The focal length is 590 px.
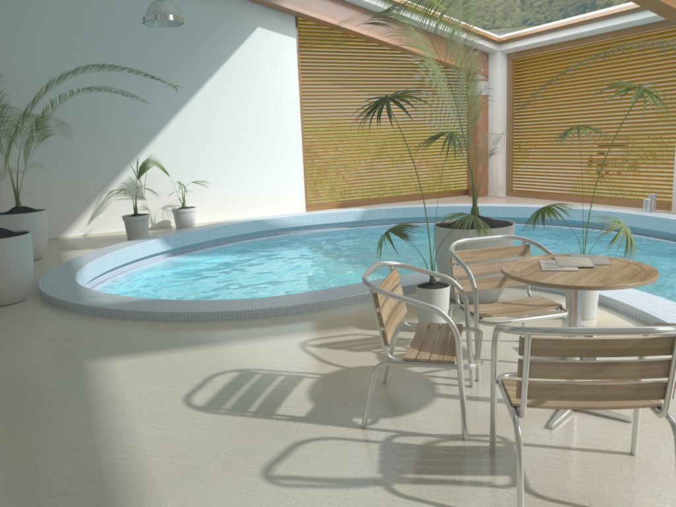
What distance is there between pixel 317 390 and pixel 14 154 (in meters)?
7.98

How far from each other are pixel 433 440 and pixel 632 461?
2.73ft

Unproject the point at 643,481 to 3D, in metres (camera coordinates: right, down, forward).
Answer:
(1.20, 0.90, 2.31)

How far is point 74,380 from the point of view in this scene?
3597mm

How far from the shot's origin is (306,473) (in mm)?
2473

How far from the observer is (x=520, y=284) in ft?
12.1

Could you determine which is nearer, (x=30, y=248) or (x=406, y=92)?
(x=406, y=92)

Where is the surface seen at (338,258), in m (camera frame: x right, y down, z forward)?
(0.00, 0.07, 8.26)

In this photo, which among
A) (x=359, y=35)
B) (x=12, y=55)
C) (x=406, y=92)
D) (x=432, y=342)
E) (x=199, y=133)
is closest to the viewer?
(x=432, y=342)

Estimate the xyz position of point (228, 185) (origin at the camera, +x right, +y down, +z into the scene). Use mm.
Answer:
(-2014, -1252, 10725)

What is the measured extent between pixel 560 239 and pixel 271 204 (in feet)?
17.1

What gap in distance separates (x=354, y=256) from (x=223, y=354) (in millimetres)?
4581

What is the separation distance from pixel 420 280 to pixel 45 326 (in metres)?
3.21

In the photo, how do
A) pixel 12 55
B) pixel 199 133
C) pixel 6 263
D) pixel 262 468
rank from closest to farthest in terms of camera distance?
pixel 262 468 < pixel 6 263 < pixel 12 55 < pixel 199 133

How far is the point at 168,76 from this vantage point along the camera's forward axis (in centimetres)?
998

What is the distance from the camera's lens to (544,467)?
95.9 inches

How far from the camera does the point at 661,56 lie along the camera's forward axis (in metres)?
9.62

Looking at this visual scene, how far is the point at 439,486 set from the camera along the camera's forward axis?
7.67ft

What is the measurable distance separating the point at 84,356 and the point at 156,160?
664cm

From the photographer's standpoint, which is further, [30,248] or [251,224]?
[251,224]

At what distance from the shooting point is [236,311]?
4.68m

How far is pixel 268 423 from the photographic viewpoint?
293 cm
